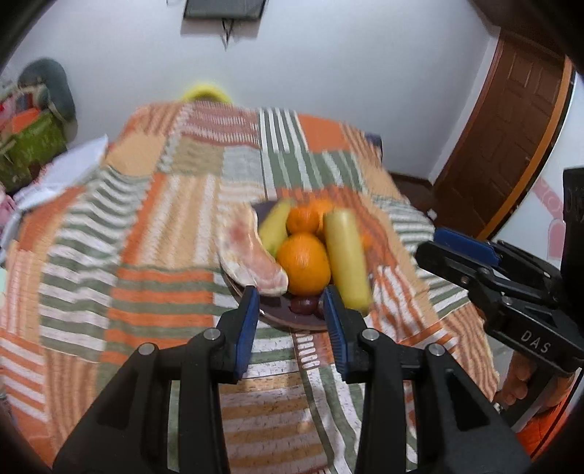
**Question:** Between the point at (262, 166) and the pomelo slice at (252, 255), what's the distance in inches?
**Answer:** 10.1 inches

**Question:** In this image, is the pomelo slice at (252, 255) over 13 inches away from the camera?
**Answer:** no

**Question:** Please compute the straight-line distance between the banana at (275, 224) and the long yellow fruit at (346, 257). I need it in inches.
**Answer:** 3.5 inches

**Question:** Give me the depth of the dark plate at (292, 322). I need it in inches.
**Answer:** 7.7 inches

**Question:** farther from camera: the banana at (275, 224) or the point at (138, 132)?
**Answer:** the point at (138, 132)

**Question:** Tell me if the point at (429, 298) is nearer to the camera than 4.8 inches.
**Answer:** no

